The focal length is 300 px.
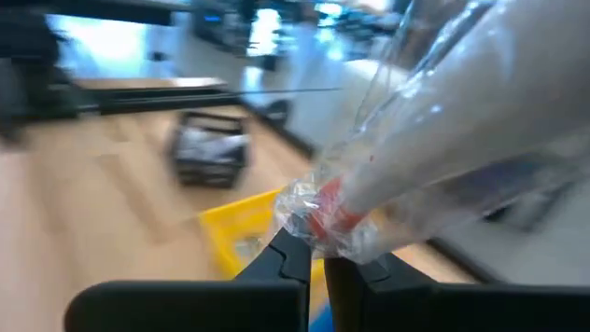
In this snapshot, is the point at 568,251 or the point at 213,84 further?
the point at 568,251

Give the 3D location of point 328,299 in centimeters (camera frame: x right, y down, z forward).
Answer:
(3.5, 14.4, 32.3)

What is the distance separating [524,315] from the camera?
0.034m

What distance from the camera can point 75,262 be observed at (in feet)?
0.951

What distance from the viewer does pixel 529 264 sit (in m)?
1.862

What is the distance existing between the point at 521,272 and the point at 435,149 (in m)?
2.246

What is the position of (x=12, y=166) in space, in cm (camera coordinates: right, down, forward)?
(-35.9, 0.1, 37.8)

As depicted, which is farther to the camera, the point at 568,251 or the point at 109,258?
the point at 568,251

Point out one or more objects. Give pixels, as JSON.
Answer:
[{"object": "clear-wrapped toothbrush", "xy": [464, 139]}]

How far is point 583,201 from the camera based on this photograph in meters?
2.850

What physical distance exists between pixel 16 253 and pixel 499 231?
2.510 m

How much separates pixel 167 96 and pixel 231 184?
1.046 ft

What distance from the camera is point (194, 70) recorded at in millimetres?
3143

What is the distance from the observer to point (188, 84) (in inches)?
28.67

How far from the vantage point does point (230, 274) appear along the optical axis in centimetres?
30.6

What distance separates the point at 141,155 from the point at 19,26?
0.231 meters

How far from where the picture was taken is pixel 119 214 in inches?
13.90

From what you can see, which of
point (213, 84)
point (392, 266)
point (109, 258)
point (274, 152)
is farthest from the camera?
point (213, 84)
